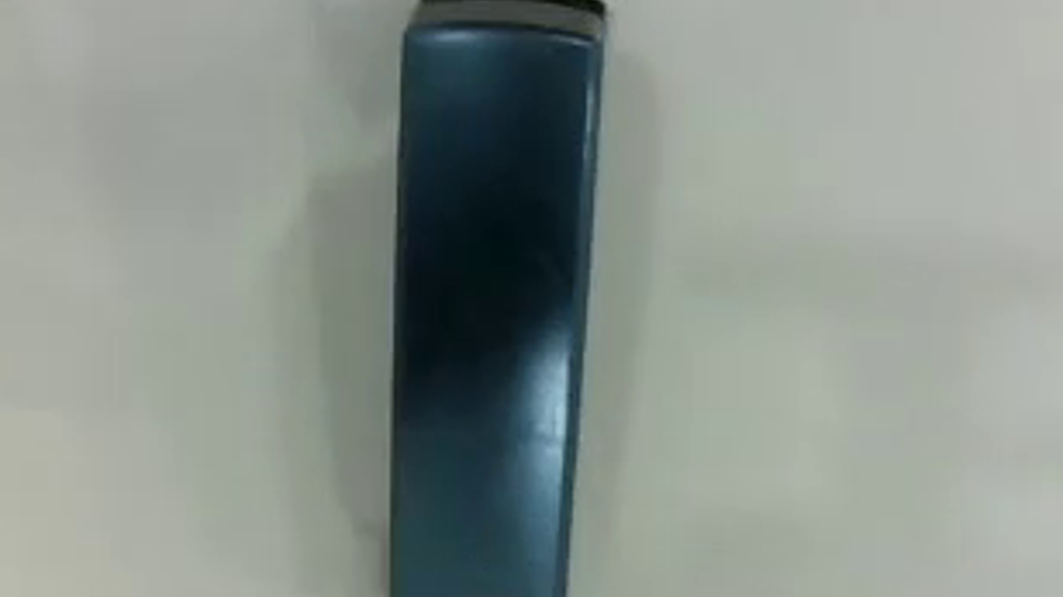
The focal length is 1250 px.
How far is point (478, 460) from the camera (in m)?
0.188
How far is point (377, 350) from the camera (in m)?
0.232
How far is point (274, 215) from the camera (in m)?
0.229
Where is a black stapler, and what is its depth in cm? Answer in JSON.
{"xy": [491, 381], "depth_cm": 18.3}
